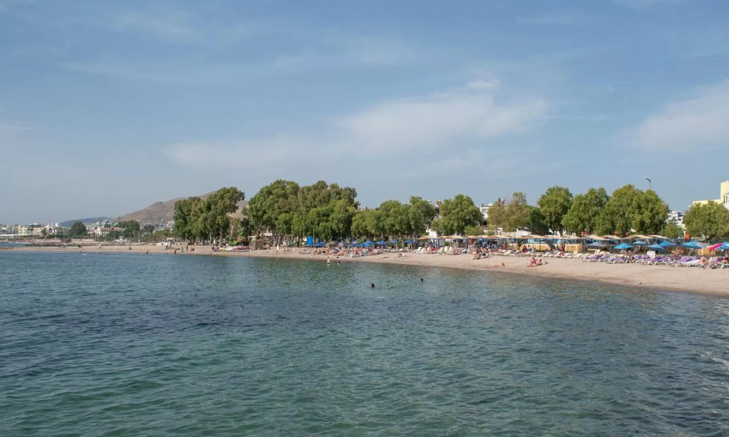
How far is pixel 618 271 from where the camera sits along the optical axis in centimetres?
4794

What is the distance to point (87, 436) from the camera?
11677 mm

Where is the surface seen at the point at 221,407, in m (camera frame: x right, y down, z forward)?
(-3.41, 4.51, 13.35)

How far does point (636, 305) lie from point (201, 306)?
81.9ft

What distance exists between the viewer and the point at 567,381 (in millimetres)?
15159

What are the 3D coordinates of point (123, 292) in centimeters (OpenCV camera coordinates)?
(-1802, 559, 4230)

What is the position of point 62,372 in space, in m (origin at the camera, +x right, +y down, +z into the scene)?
(-9.08, 4.65, 17.06)

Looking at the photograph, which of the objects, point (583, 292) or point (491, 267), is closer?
point (583, 292)

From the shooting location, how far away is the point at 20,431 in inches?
475

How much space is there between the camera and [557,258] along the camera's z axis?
2457 inches

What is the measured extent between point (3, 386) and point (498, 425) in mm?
13380

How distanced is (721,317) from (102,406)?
86.7 ft

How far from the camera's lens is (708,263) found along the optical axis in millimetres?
45430

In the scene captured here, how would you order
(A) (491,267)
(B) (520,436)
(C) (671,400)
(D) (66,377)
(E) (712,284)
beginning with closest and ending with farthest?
(B) (520,436)
(C) (671,400)
(D) (66,377)
(E) (712,284)
(A) (491,267)

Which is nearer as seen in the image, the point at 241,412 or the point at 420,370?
the point at 241,412

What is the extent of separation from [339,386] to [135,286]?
125 feet

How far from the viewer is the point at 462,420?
39.5 ft

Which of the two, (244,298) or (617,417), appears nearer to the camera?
(617,417)

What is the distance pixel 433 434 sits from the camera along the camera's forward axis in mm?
11321

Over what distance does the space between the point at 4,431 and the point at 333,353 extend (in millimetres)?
9783

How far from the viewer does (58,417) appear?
12.9m

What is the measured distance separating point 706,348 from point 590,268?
112ft

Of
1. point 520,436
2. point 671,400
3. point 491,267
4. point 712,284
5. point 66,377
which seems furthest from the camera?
point 491,267
